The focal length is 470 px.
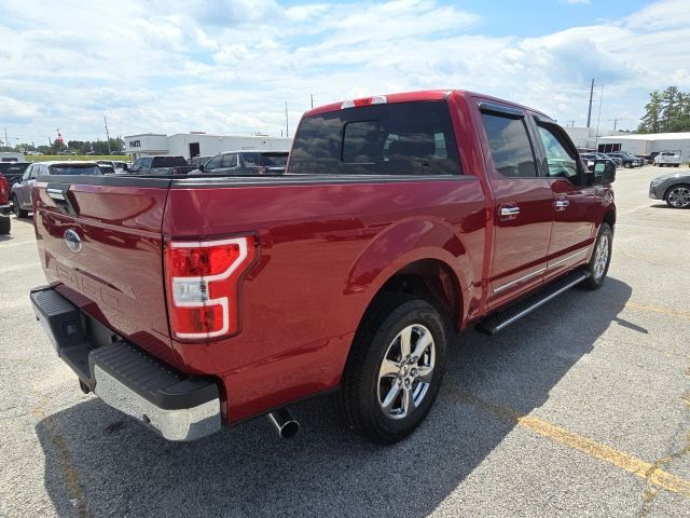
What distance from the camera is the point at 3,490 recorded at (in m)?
2.30

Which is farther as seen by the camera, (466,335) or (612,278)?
(612,278)

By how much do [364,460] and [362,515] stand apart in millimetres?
383

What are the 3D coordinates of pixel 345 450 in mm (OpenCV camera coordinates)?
(3, 1045, 2586)

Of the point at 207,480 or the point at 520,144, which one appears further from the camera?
the point at 520,144

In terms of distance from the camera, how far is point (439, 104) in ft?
10.5

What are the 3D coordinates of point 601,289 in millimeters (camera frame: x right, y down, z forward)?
(3080, 370, 5699)

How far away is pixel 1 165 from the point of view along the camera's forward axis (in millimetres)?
20422

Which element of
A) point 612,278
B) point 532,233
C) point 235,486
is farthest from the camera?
point 612,278

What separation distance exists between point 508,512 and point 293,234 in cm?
159

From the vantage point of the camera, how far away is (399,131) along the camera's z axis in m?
3.38

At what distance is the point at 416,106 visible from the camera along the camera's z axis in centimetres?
330

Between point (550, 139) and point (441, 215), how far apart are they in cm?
223

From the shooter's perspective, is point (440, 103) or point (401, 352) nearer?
point (401, 352)

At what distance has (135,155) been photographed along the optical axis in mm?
58344

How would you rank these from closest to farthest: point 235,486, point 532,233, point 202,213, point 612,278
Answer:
point 202,213
point 235,486
point 532,233
point 612,278

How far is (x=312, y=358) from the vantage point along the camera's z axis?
6.87 feet

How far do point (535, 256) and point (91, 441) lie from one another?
332 cm

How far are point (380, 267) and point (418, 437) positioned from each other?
1.12 meters

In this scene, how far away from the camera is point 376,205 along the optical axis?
2.27 m

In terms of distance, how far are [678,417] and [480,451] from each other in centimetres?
136

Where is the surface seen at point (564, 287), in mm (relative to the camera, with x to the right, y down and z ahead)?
(2044, 266, 4414)

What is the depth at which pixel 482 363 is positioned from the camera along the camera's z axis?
3689mm
